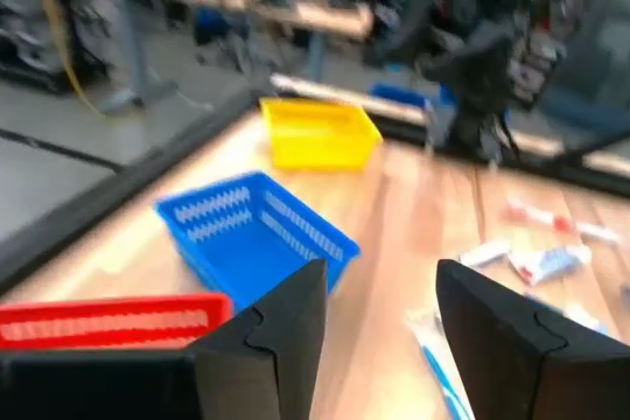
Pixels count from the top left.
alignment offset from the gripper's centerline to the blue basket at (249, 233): 11.6 centimeters left; 9.9 centimeters down
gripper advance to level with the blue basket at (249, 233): 26.7 centimeters
